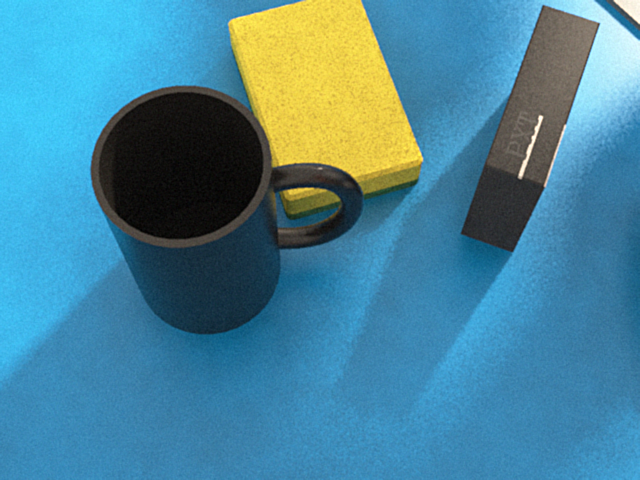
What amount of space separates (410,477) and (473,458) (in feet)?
0.095

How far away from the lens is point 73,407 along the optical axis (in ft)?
1.471

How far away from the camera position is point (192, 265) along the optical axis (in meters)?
0.380

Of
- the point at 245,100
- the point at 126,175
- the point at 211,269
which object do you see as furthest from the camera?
the point at 245,100

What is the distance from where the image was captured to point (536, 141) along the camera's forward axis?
1.368 ft

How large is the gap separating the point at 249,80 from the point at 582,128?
0.544ft

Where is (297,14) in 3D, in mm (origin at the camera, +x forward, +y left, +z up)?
(497, 11, 110)

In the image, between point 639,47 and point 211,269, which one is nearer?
point 211,269

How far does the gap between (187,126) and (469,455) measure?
7.31 inches

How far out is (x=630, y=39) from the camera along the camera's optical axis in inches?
20.57

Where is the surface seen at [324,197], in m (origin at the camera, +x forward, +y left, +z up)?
(0.469, -0.002, 0.020)

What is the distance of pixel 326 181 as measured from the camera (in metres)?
0.393

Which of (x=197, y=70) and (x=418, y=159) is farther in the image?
(x=197, y=70)

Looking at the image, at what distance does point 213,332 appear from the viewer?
459 mm

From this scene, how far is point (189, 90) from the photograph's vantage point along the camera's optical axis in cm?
38.8

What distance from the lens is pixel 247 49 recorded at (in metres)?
0.489

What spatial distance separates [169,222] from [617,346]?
214mm
